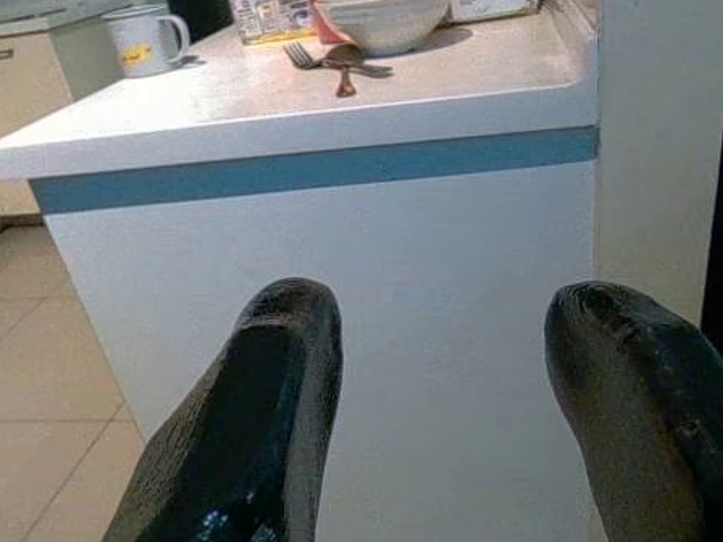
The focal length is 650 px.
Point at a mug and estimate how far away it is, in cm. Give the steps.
Position in the image: (146, 49)
Edge pixels: (116, 47), (188, 29)
Size in pixels = sqrt((188 - 116)^2 + (47 - 29)^2) = 74 px
Physical size: about 9.3 cm
Distance = focal length * physical size / size in pixels = 650 * 9.3 / 74 = 81.7 cm
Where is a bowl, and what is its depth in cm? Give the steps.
Position in the image: (389, 18)
Edge pixels: (336, 29), (447, 8)
Size in pixels = sqrt((447 - 336)^2 + (29 - 8)^2) = 113 px
Physical size: about 12.0 cm
Distance = focal length * physical size / size in pixels = 650 * 12.0 / 113 = 69.0 cm
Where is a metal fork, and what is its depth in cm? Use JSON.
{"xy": [300, 57], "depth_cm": 74.4}
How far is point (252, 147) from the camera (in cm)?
56.3
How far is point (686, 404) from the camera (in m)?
0.065
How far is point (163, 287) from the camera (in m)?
0.675
